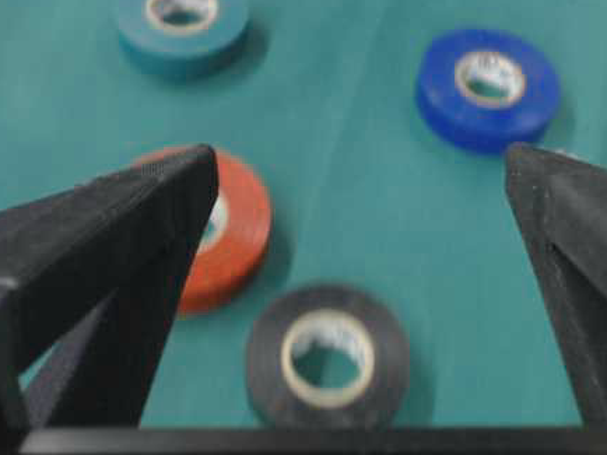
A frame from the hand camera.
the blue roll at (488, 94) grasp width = 7 cm.
